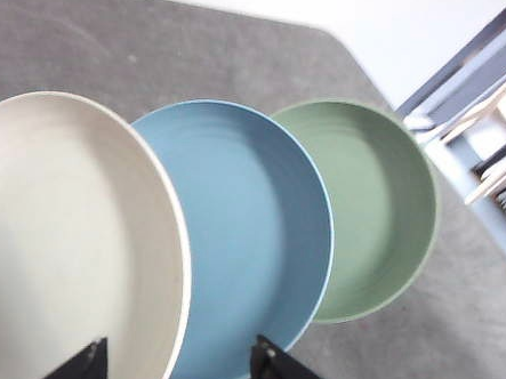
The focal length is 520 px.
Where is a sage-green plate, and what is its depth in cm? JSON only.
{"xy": [369, 160], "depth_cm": 47.3}
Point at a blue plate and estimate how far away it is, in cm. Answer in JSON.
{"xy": [253, 194], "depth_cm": 37.4}
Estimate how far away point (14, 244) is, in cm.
31.9
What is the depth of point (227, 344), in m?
0.357
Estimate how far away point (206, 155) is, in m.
0.390
